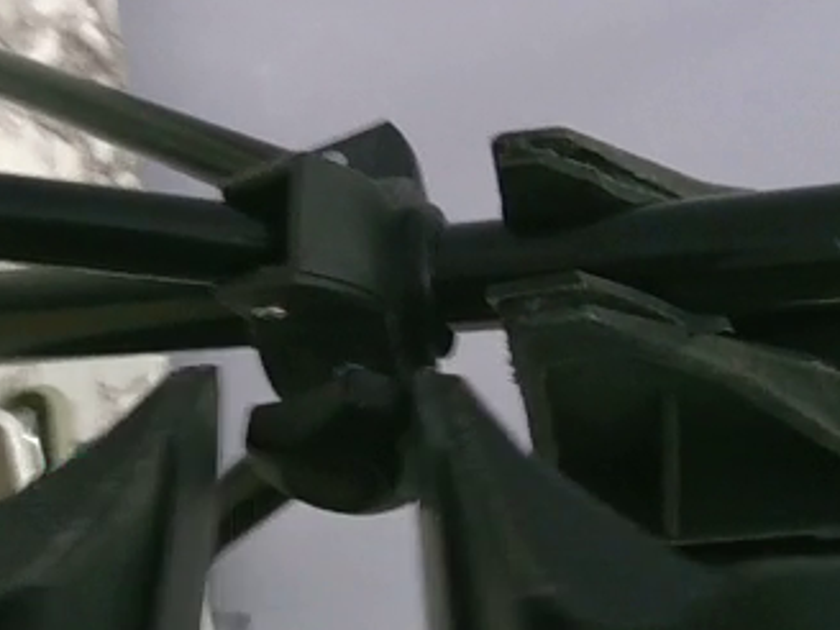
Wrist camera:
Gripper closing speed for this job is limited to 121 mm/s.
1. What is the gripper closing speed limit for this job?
The gripper closing speed limit is 121 mm/s.
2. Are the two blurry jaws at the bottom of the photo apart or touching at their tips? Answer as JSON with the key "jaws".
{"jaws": "apart"}
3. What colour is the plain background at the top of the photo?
Pale greyish purple
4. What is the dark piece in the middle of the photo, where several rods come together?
A joint or connector
